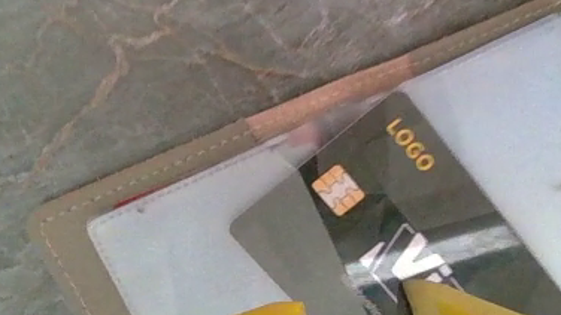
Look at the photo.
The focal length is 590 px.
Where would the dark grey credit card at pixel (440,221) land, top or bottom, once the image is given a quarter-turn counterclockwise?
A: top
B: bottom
A
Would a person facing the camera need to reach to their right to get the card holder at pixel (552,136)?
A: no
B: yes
A
